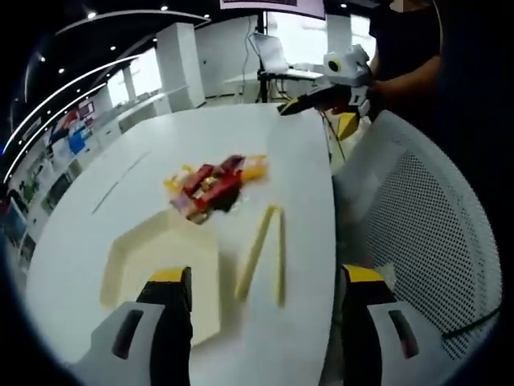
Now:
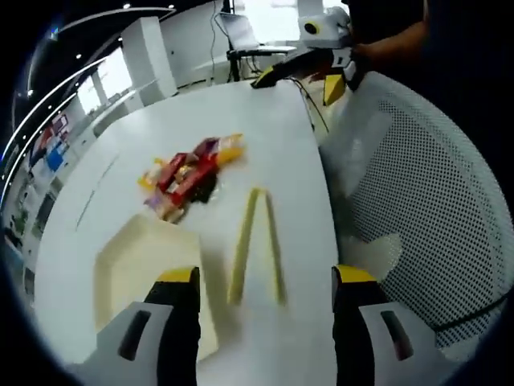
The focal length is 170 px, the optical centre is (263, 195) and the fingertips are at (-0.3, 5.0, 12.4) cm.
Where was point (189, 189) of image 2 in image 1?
[213, 198]
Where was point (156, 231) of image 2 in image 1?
[179, 228]
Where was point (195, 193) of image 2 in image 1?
[218, 202]
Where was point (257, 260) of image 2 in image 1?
[265, 266]
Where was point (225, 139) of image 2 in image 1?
[250, 158]
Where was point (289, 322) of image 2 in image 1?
[285, 322]
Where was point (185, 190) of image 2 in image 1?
[210, 198]
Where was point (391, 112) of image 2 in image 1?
[399, 149]
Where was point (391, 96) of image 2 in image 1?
[401, 136]
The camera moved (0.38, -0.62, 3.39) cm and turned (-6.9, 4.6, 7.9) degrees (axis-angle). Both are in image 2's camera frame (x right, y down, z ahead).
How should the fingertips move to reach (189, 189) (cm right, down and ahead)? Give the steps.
Match in image 1: (213, 198)
Lens distortion: small
With the camera's turn undone = (213, 198) rotated by (6.9, -4.6, -7.9) degrees = (197, 185)
Disparity in x = 197 - 189 = 8 px, too small to triangulate
Depth: about 22.8 cm
Right of the camera: about -10.8 cm
Down from the camera: about -0.9 cm
Offset = (right, down, depth) - fingertips = (-10.8, -0.9, 22.8) - (-0.3, 5.0, 12.4) = (-10.5, -5.9, 10.4) cm
Would closing now pinch that exact spot? no
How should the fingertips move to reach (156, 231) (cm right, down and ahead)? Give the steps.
Match in image 1: (179, 228)
Lens distortion: too large to triangulate
Depth: about 18.6 cm
Right of the camera: about -14.0 cm
Down from the camera: about 4.6 cm
Offset = (right, down, depth) - fingertips = (-14.0, 4.6, 18.6) - (-0.3, 5.0, 12.4) = (-13.7, -0.4, 6.2) cm
Would closing now pinch that exact spot? no
